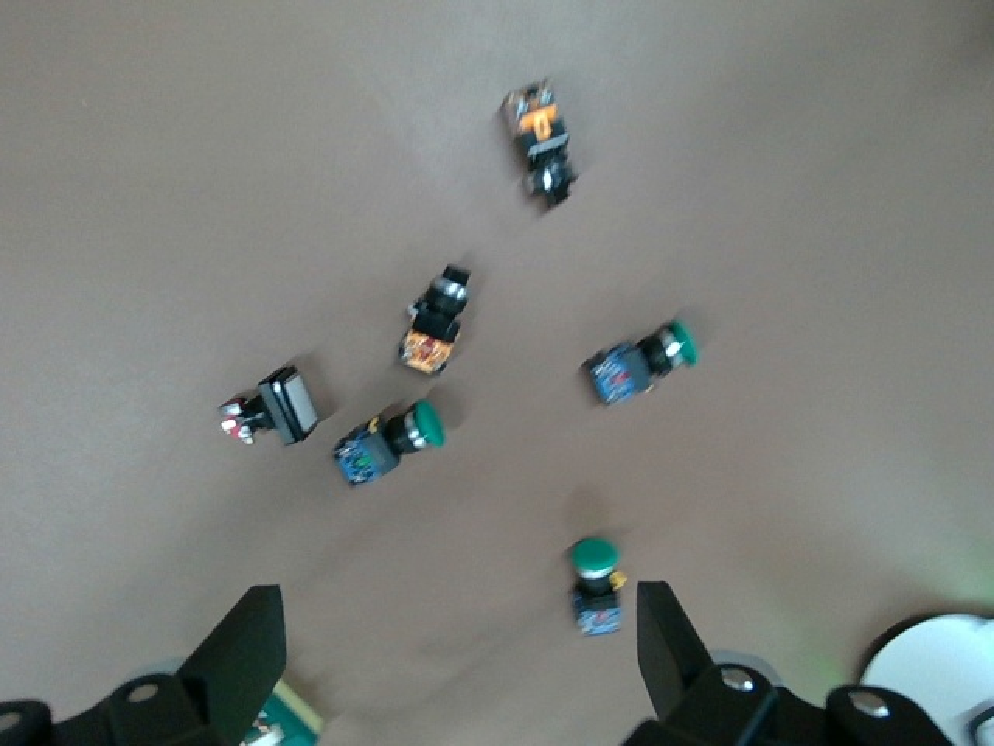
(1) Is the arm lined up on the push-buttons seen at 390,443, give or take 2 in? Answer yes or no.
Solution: No.
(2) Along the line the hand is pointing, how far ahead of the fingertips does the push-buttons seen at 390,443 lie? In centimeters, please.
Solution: 28.2
